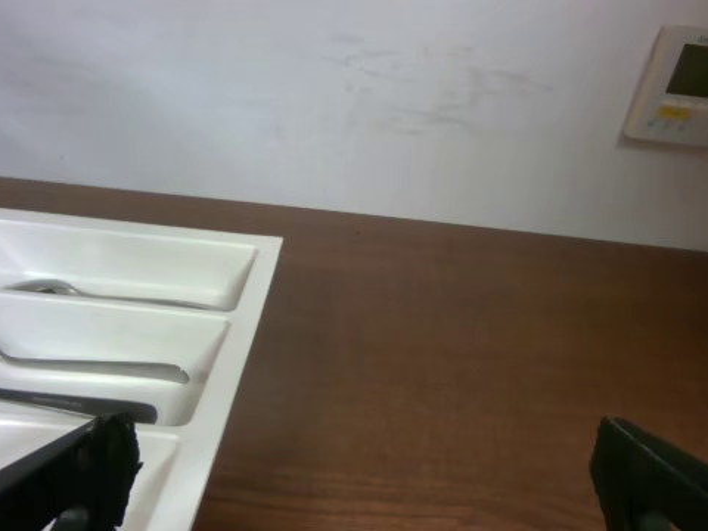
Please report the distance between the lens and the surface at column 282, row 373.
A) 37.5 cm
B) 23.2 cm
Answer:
A
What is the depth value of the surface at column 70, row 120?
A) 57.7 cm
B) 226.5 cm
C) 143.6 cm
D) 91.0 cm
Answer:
A
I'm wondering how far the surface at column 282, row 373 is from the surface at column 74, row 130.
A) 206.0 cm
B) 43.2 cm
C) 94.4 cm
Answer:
B
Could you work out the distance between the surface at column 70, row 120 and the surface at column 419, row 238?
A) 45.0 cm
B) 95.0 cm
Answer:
A
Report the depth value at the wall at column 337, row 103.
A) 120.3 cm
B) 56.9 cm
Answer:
B
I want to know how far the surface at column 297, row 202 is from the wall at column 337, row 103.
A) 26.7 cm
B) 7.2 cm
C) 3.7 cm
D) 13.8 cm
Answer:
D
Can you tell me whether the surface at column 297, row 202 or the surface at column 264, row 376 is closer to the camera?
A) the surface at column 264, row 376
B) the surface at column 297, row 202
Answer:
A
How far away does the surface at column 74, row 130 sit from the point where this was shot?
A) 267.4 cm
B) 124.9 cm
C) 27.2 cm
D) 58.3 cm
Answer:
D
